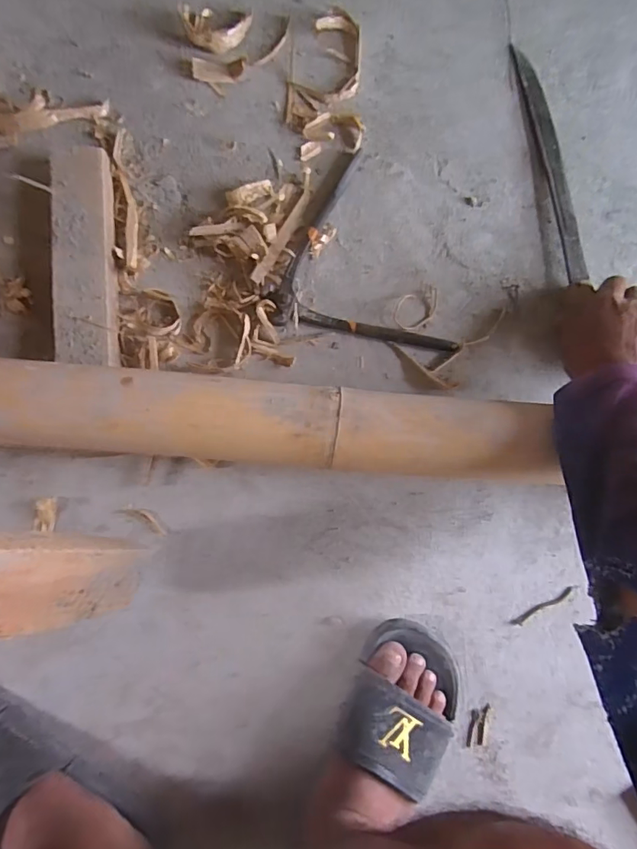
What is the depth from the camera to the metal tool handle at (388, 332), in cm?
51.8
